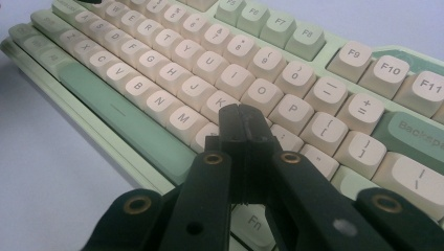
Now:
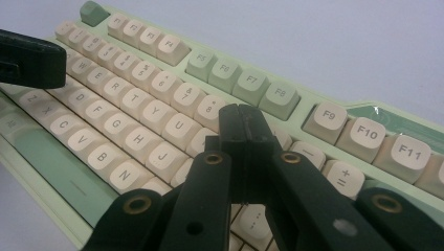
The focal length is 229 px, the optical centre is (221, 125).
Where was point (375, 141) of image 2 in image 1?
[397, 77]
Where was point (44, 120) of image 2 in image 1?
[83, 55]
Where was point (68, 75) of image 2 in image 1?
[102, 19]
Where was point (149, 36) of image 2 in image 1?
out of view
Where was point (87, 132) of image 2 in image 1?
[123, 65]
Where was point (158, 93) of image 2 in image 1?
[189, 34]
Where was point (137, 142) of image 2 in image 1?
[170, 74]
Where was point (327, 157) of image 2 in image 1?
[349, 92]
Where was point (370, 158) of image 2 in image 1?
[391, 93]
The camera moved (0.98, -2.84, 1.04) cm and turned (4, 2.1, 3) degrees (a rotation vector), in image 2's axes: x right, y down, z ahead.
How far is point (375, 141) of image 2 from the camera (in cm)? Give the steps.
Same point in image 1: (397, 77)
Lens distortion: small
With the camera's turn undone = (397, 77) rotated by (-4, -2.1, -3) degrees = (380, 86)
Parallax in y = 86 − 141 = -55 px
Pixels from centre = 86 − 125 = -39 px
Depth = (focal length × move down − pixels from centre × move ahead) ÷ parallax = (229 × (-2.84) − (-39) × 1.04) ÷ (-55) = (-650.36 − (-40.56)) ÷ (-55) = -609.8 ÷ (-55) = 11.1 cm
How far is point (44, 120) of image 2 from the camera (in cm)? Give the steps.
Same point in image 1: (83, 55)
Lens distortion: small
With the camera's turn undone = (83, 55) rotated by (-4, -2.1, -3) degrees = (71, 78)
Parallax in y = 78 − 120 = -42 px
Pixels from centre = 78 − 125 = -47 px
Depth = (focal length × move down − pixels from centre × move ahead) ÷ parallax = (229 × (-2.84) − (-47) × 1.04) ÷ (-42) = (-650.36 − (-48.88)) ÷ (-42) = -601.48 ÷ (-42) = 14.3 cm
